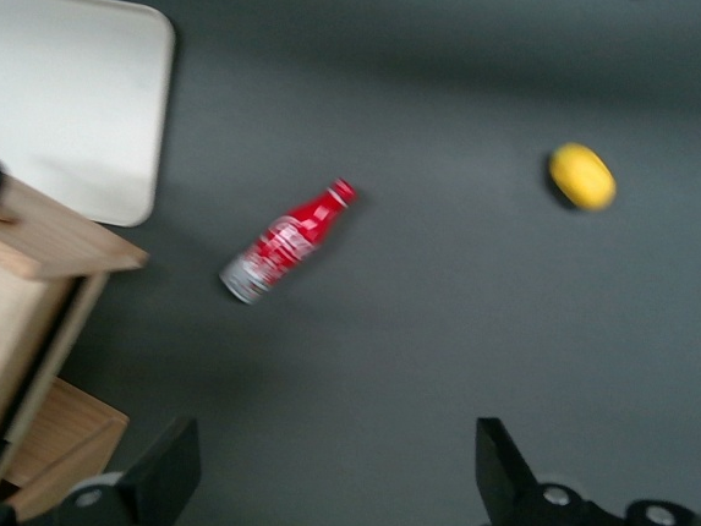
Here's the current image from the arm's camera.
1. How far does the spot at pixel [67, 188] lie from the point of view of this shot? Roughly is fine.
24 inches
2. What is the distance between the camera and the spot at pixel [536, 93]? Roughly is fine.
22 inches
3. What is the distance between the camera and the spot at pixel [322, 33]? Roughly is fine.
22 inches
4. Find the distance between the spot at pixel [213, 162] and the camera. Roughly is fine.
23 inches
